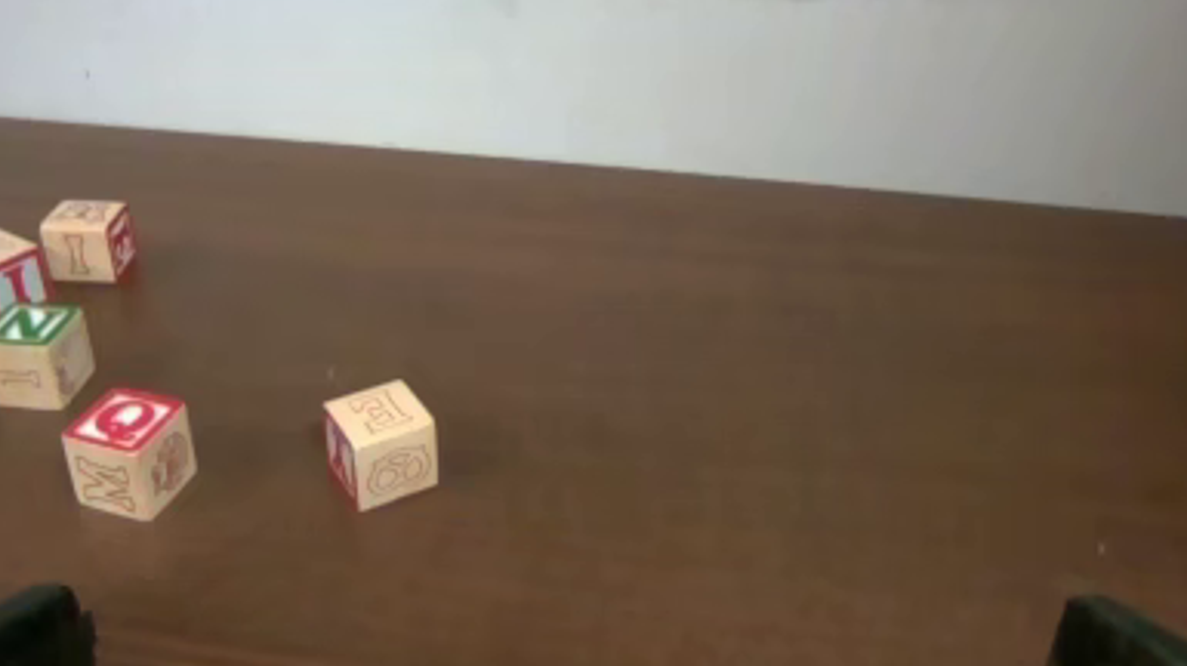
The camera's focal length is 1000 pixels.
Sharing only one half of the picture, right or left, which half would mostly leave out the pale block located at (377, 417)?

right

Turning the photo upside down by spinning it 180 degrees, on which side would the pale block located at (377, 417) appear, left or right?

right

